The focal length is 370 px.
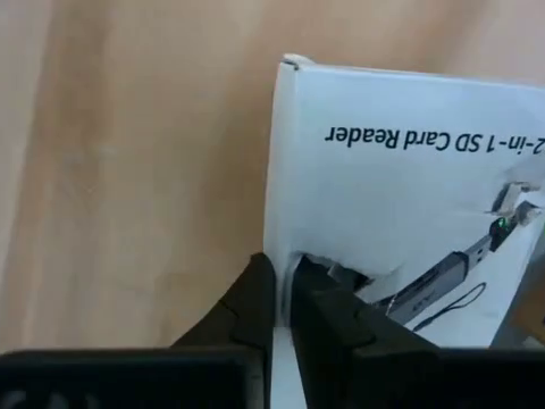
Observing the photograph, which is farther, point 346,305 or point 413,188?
point 413,188

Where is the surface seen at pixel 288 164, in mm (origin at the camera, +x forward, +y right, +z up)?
(93, 4, 10)

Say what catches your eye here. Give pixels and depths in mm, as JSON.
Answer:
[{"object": "flat white packet", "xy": [426, 203], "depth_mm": 105}]

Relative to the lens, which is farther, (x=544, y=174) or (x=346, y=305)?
(x=544, y=174)

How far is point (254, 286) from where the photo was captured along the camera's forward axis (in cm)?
8.2

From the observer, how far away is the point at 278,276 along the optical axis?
94 millimetres

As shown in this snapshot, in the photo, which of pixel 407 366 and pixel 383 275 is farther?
pixel 383 275

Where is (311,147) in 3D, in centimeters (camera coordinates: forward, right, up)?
(9.2, 0.9, 1.4)

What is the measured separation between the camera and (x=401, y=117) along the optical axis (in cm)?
9.4

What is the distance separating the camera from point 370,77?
0.293 ft

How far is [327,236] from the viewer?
0.10 meters

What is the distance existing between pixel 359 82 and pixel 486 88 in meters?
0.03

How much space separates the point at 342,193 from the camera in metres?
0.10

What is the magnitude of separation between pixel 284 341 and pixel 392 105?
0.220ft

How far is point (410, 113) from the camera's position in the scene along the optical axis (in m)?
0.09

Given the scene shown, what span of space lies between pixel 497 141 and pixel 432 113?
2.2 cm

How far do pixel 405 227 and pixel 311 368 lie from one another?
5.0cm

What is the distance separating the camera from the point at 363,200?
100mm
